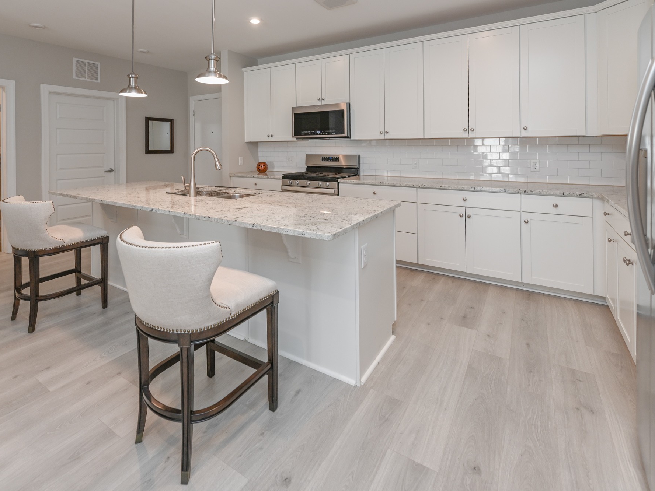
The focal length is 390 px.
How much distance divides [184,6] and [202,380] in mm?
3218

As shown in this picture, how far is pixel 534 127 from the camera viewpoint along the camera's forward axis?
3.36 meters

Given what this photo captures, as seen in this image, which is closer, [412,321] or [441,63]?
[412,321]

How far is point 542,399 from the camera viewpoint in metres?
1.84

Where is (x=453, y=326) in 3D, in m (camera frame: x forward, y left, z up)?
(2.64, -0.84, -0.54)

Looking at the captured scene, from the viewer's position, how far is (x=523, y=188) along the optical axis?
3.21 meters

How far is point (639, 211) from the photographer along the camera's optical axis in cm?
118

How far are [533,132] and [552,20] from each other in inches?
34.2

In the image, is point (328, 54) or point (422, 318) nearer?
point (422, 318)

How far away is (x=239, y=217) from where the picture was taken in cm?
179

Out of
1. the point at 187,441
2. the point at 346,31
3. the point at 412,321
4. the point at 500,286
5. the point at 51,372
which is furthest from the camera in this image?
the point at 346,31

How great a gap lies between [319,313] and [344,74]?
10.4 feet

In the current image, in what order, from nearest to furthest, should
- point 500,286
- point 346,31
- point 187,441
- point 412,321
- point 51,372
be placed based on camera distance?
point 187,441
point 51,372
point 412,321
point 500,286
point 346,31

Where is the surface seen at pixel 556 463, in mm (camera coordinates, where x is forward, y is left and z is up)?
(1457, -843, -803)

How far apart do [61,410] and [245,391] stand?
0.90 m

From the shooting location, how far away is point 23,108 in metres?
4.45

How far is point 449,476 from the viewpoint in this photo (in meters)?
1.42

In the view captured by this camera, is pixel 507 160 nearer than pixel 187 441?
No

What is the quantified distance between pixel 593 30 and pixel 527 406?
9.49 ft

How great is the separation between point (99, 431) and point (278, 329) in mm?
961

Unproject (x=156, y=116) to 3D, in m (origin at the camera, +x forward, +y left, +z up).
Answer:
(5.75, 2.49, 1.88)

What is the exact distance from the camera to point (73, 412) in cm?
176

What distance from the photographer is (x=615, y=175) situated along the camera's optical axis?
3298mm
